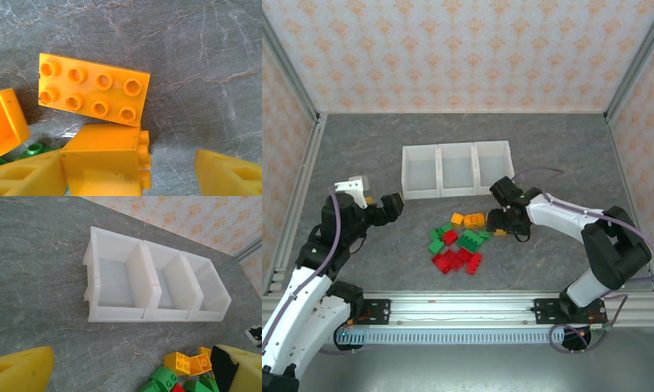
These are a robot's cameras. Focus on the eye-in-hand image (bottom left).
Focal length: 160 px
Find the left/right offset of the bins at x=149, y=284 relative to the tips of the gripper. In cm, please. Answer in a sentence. The off-center distance of the bins at x=149, y=284 from the gripper centerline is 3.5 centimetres to the right.
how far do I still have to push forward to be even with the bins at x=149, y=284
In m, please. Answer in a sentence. Looking down the gripper's axis, the fingertips are behind the bins at x=149, y=284 by 0.221 metres.
